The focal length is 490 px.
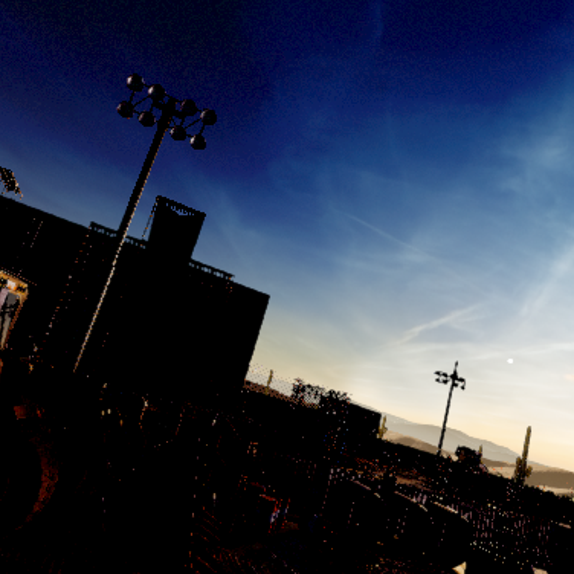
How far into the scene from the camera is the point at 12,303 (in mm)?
10457

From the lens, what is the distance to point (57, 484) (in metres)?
10.0

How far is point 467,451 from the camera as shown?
169 feet

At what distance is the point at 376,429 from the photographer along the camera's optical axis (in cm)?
5336

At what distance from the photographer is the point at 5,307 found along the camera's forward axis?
3517 centimetres

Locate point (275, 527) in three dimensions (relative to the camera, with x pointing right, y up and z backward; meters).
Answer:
(-0.39, -7.05, -14.70)

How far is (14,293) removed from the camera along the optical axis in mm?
10048

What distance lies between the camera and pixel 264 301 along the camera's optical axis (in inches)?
1700

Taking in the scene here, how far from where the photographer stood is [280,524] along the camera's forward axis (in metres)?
14.8

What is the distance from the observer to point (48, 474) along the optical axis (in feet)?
26.2
